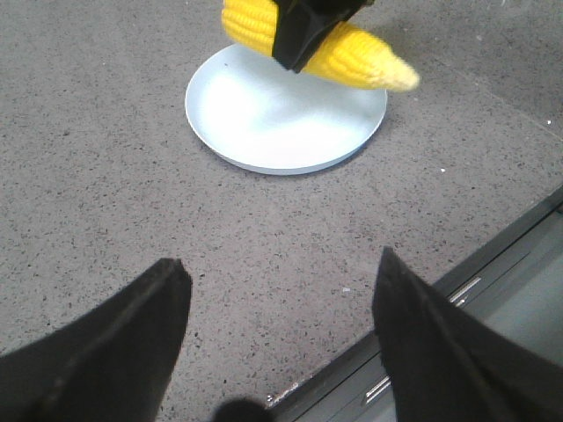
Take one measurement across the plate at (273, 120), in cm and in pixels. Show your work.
Physical size: about 17.1 cm
Opposite edges: (186, 89), (363, 144)
Size in pixels = sqrt((363 - 186)^2 + (144 - 89)^2) = 185 px
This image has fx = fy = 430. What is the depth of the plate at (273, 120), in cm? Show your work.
Distance from the camera = focal length * physical size / size in pixels = 430 * 17.1 / 185 = 39.7 cm
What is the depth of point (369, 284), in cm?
29.9
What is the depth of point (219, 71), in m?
0.43
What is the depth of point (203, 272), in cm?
30.8
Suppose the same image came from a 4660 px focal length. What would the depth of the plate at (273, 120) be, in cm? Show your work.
Distance from the camera = focal length * physical size / size in pixels = 4660 * 17.1 / 185 = 430.7 cm
